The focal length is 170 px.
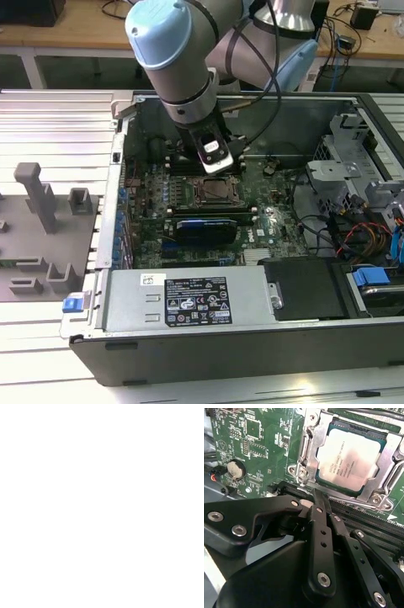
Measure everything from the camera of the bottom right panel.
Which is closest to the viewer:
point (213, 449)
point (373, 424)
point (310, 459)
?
point (373, 424)

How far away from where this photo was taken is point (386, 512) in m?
0.15

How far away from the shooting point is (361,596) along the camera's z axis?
2.67 inches

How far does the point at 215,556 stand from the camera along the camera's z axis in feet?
0.22

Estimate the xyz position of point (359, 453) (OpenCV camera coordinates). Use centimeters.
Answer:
(4.2, -4.1, 12.3)

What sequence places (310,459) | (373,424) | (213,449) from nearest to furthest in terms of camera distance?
(373,424)
(310,459)
(213,449)

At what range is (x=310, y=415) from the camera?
124mm

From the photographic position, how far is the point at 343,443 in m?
0.12

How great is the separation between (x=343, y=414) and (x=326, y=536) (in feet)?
0.29

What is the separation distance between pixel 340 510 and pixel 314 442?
0.229ft

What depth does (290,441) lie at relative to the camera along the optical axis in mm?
148

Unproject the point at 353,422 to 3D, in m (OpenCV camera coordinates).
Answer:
(0.035, -0.061, 0.115)

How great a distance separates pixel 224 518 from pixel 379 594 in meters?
0.07

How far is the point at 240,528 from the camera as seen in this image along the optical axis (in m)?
0.07

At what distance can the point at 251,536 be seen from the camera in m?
0.07

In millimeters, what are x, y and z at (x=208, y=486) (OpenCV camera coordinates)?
(-128, -29, 222)

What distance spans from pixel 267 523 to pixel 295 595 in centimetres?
4.7

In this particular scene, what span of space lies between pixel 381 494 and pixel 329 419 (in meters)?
0.07

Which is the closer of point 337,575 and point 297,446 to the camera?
point 337,575

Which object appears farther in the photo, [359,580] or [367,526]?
[367,526]

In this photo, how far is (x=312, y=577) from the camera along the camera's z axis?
0.203 ft

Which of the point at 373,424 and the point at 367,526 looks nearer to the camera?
the point at 373,424

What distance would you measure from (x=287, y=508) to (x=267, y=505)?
0.01 metres
